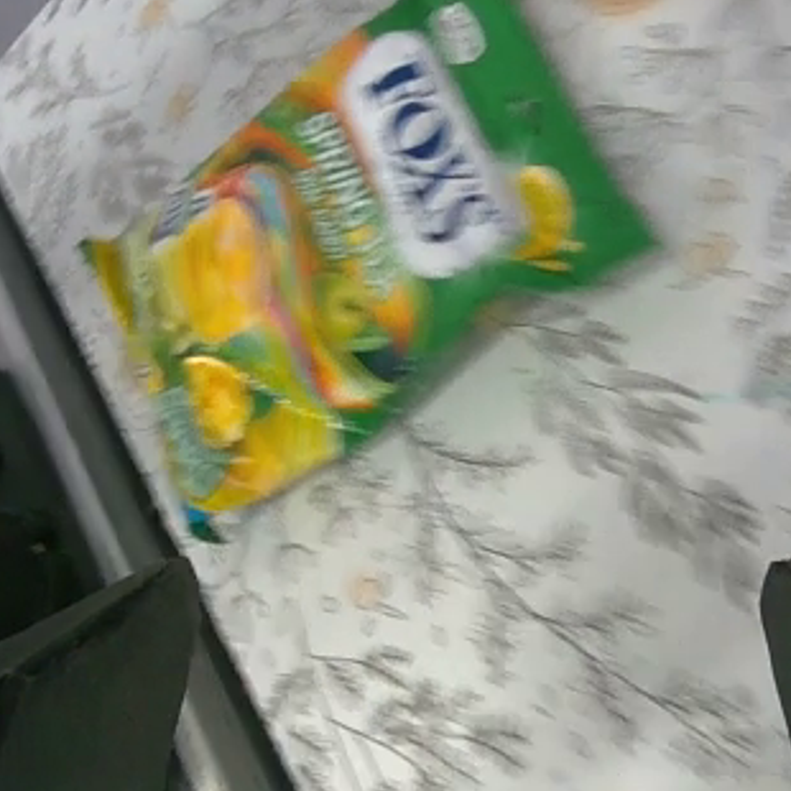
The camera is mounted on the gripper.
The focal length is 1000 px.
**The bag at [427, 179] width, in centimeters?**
15.3 cm

